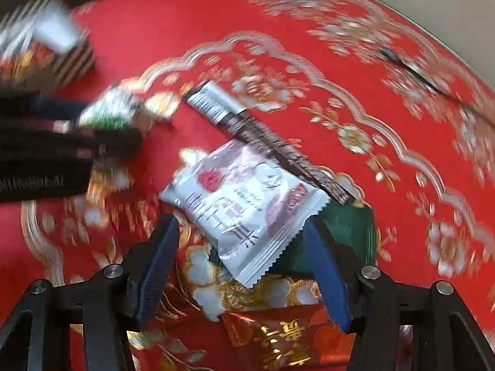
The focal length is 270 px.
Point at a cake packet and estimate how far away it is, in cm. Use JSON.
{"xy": [247, 205], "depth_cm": 13.6}
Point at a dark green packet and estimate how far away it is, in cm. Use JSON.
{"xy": [351, 224], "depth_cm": 14.7}
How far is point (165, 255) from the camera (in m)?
0.09
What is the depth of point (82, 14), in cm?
29.3
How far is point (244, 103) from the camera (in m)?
0.21
